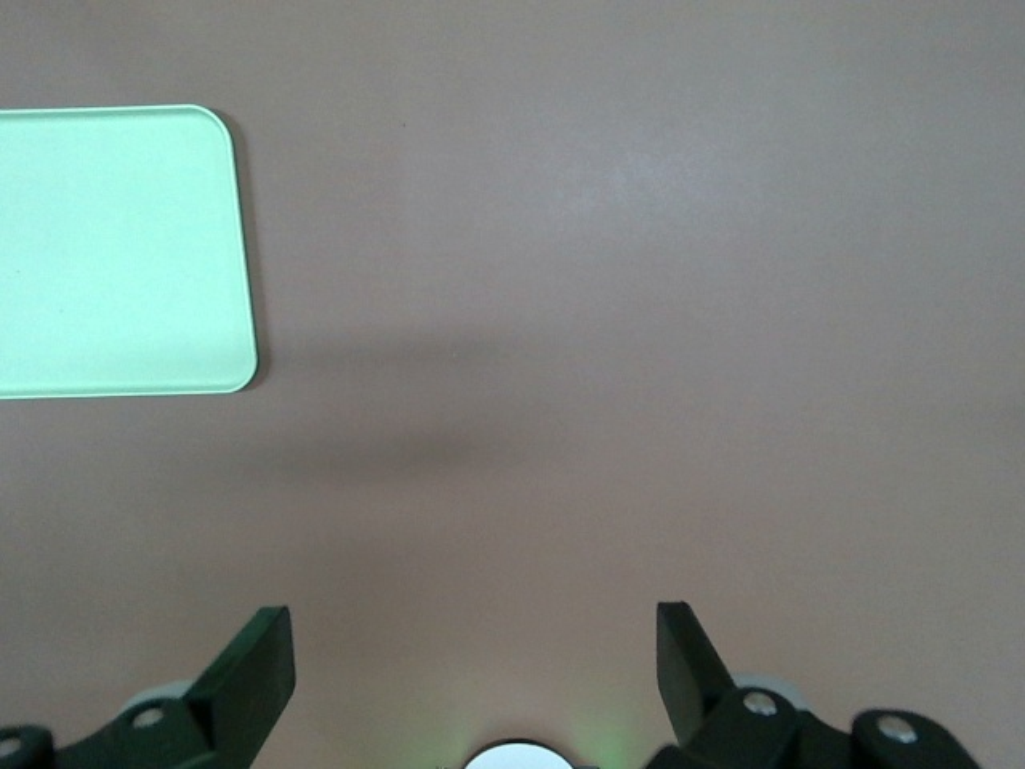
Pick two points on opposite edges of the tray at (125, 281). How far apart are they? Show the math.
Real span ≈ 26.9 cm
Edge pixels: (121, 108), (128, 395)
Apparent span = √((128 − 121)² + (395 − 108)²) = 287 px
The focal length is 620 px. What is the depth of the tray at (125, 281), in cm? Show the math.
Depth = focal length × real span / apparent span = 620 × 26.9 / 287 = 58.1 cm
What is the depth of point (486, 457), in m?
0.62
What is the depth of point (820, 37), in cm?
53.7
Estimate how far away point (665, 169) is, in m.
0.56
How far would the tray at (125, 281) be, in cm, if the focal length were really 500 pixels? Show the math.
Depth = focal length × real span / apparent span = 500 × 26.9 / 287 = 46.9 cm
